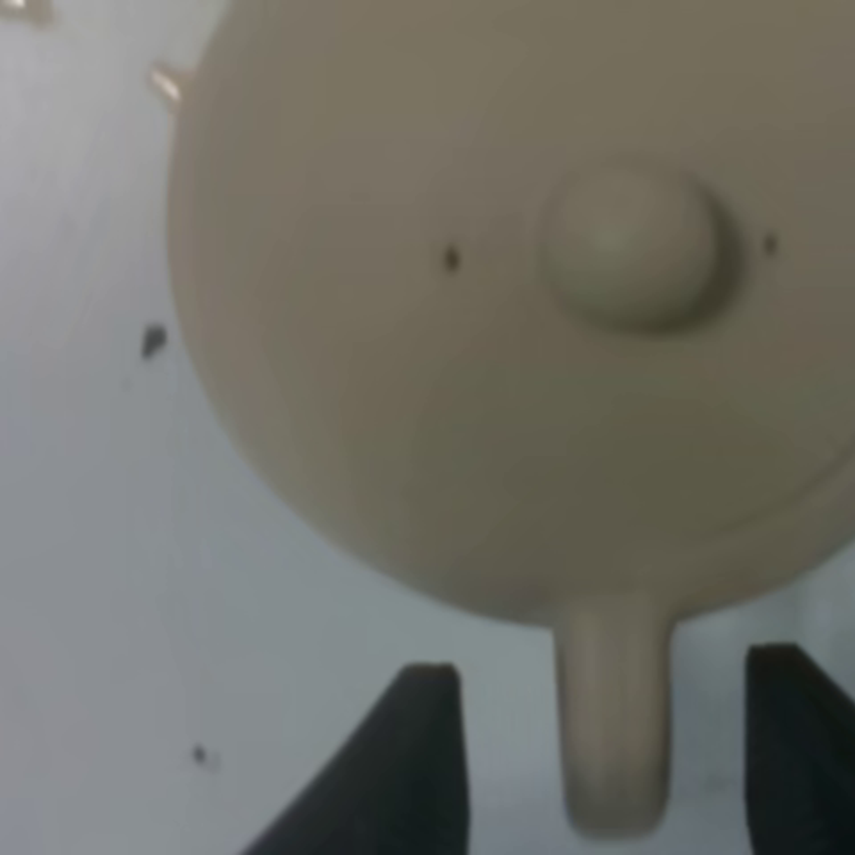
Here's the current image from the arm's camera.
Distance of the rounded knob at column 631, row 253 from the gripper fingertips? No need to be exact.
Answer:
About 5 centimetres.
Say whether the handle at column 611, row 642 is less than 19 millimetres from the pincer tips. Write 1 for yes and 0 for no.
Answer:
1
